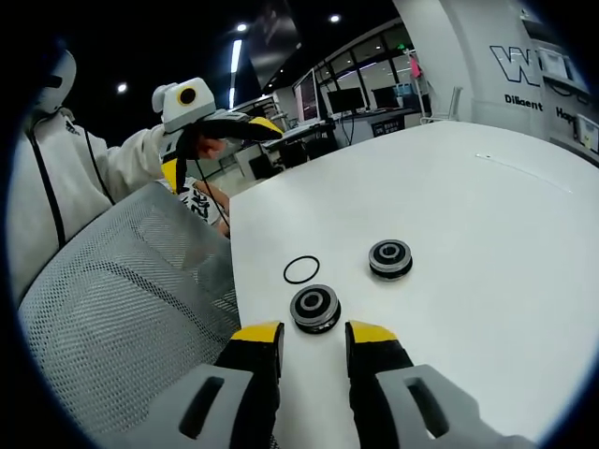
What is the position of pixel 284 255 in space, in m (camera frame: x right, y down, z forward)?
(-0.031, 0.034, 0.259)

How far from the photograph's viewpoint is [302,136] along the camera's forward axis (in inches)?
31.66

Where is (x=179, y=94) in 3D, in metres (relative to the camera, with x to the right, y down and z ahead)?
(-0.167, -0.176, 0.170)

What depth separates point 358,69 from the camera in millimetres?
3153

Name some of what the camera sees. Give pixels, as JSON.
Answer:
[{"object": "mesh chair", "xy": [121, 300]}]

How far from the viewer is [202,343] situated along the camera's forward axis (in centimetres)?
15.4

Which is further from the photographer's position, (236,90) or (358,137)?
(236,90)

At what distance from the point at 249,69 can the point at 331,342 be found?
500.8 cm

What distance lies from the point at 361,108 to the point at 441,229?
2.956 meters

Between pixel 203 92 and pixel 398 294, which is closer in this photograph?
pixel 398 294

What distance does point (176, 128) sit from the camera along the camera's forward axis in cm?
19.8

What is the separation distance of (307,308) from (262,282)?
93 millimetres

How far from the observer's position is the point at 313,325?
0.474 ft

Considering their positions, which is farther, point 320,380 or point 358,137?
point 358,137

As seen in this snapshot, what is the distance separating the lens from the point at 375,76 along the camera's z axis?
115.63 inches

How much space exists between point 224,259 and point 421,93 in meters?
2.814

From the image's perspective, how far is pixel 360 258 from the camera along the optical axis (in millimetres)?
210

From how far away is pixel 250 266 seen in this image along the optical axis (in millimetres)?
264
